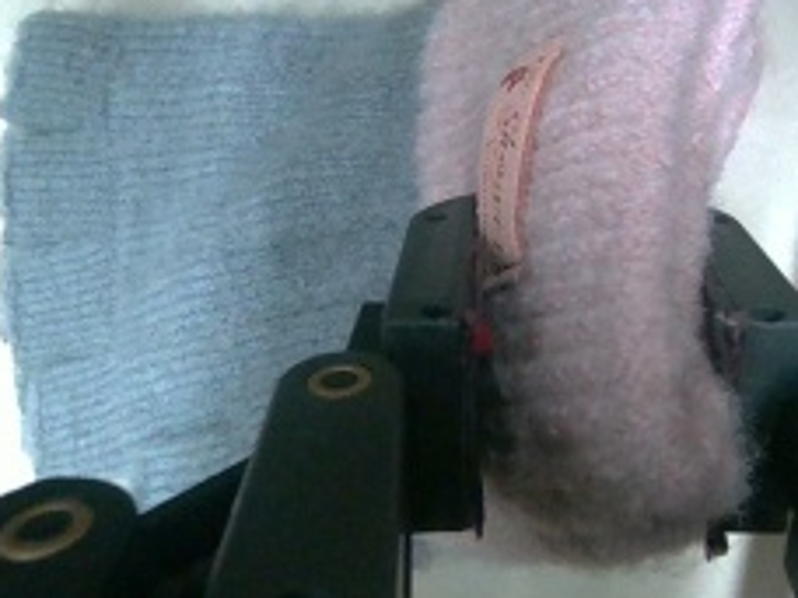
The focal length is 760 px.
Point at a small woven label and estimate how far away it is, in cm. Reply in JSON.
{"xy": [509, 138], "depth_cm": 9.8}
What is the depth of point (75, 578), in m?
0.052
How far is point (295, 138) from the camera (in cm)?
13.4
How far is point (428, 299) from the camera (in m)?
0.077
